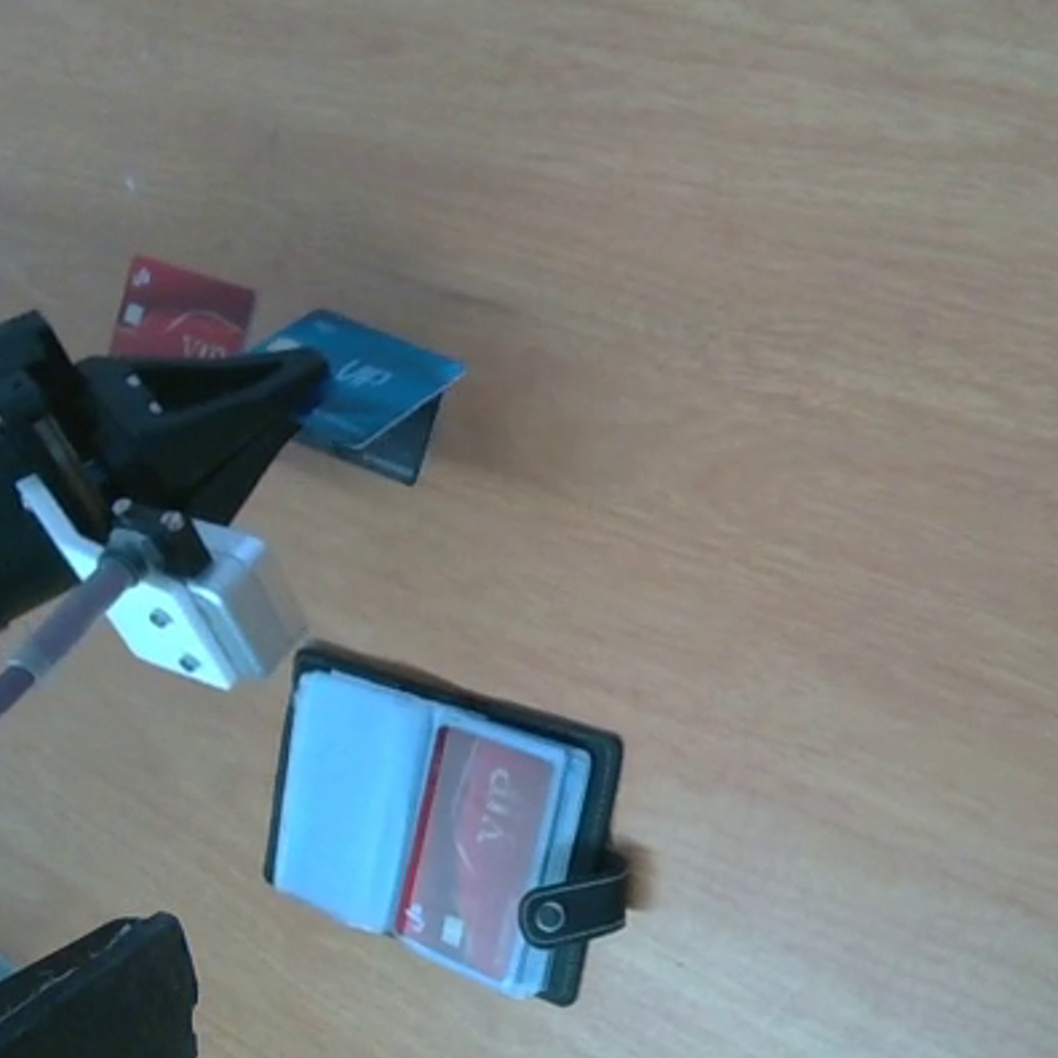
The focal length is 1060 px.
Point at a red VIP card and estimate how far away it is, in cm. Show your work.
Position in the image: (479, 842)
Edge pixels: (455, 960), (502, 743)
Size in pixels = √((502 - 455)² + (960 - 743)²) = 222 px
Actual size ≈ 8.5 cm
Distance from the camera = focal length · actual size / size in pixels = 1060 · 8.5 / 222 = 40.6 cm
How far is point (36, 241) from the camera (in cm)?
53.1
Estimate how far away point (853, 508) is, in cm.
35.3
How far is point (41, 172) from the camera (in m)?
0.530
